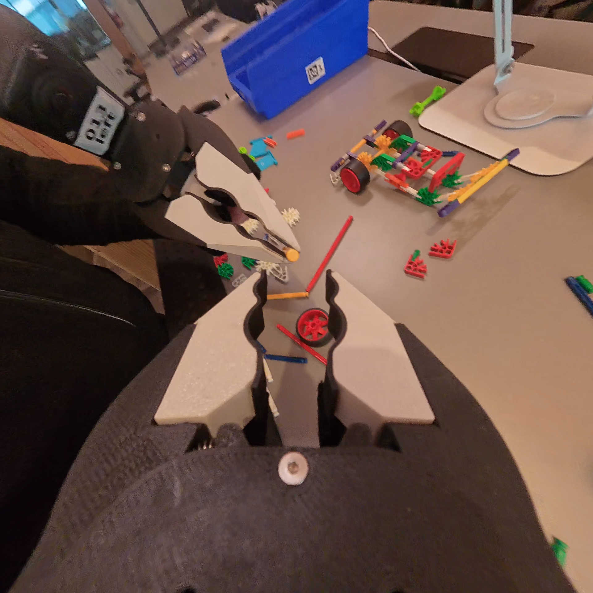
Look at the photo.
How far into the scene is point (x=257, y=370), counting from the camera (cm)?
~7.5cm

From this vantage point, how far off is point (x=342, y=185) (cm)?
~39.8cm

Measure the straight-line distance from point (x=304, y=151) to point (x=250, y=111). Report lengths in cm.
~27.6cm

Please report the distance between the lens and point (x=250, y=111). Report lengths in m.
~0.626m

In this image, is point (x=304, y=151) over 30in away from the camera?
No

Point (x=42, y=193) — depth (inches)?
~12.4in

